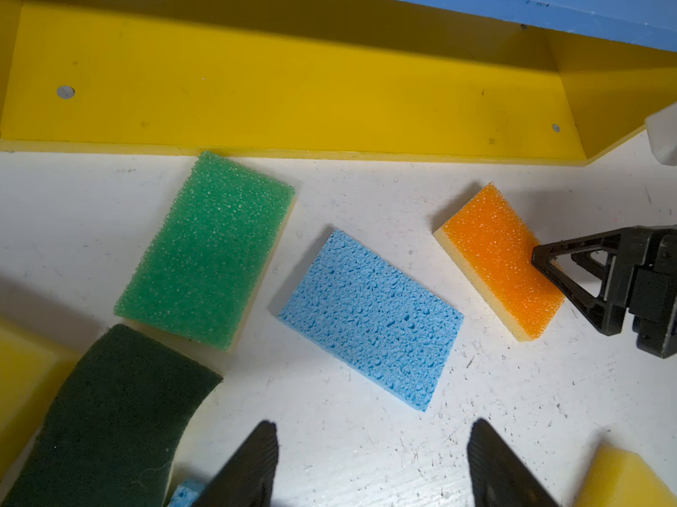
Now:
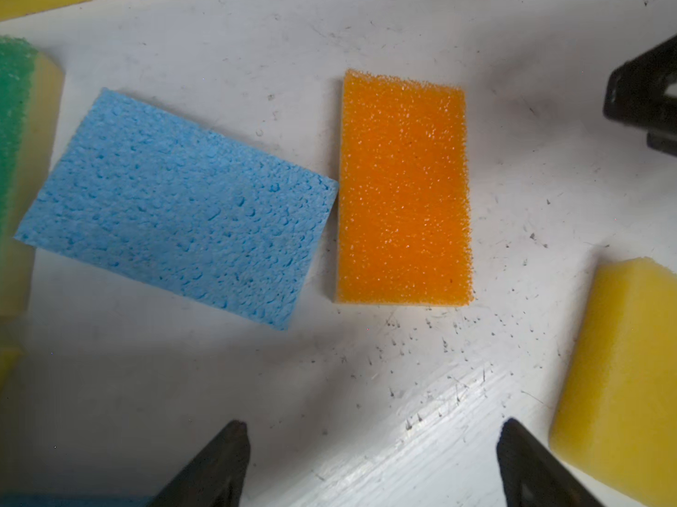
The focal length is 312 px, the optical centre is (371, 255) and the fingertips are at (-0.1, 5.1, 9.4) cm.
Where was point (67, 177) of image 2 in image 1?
[311, 283]
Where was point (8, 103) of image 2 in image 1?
[274, 221]
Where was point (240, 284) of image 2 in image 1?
[402, 374]
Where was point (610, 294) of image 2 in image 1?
[607, 472]
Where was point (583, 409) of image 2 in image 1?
out of view
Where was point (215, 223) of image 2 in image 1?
[391, 329]
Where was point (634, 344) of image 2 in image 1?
out of view
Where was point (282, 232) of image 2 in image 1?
[429, 343]
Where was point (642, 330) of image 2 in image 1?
out of view
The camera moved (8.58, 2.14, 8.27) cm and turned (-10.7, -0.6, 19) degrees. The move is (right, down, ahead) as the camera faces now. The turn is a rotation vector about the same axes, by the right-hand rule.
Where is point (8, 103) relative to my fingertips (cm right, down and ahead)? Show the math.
Same point in image 1: (274, 221)
Lens distortion: small
Corrected for the turn = (274, 221) rotated by (10.7, 0.6, -19) degrees = (259, 196)
Parallax in x = 259 - 8 = 251 px
Pixels from centre = 259 - 371 = -112 px
Depth = (focal length * move right - pixels from centre * move ahead) / parallax = (312 * 8.58 - (-112) * 8.27) / 251 = (2676.96 - (-926.24)) / 251 = 3603.2 / 251 = 14.4 cm
Right of the camera: about -16.8 cm
Down from the camera: about -6.6 cm
Offset = (right, down, depth) - fingertips = (-16.8, -6.6, 14.4) - (-0.1, 5.1, 9.4) = (-16.7, -11.7, 5.0) cm
Between the fingers? no
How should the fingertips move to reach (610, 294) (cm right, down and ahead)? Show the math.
Same point in image 1: (607, 472)
Lens distortion: small, but non-square pixels can throw off triangulation
Estimated depth: about 17.7 cm
Right of the camera = (x - centre x) * depth / focal length = (610 - 371) * 17.7 / 312 = 13.6 cm
Down from the camera = (y - centre y) * depth / focal length = (294 - 255) * 17.7 / 312 = 2.2 cm
Offset = (right, down, depth) - fingertips = (13.6, 2.2, 17.7) - (-0.1, 5.1, 9.4) = (13.7, -2.9, 8.3) cm
Between the fingers? no
